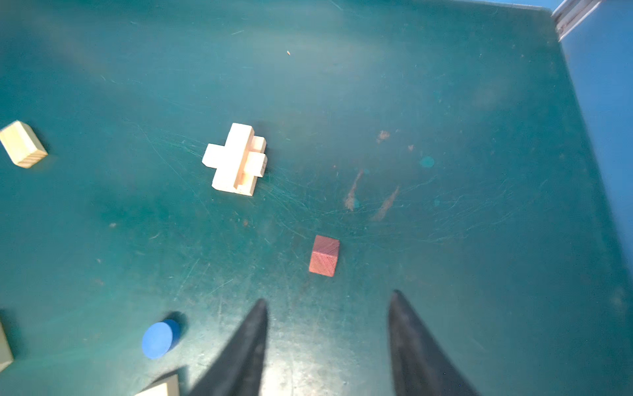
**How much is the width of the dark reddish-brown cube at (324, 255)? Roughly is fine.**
about 3 cm

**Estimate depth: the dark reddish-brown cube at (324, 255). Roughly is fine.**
about 25 cm

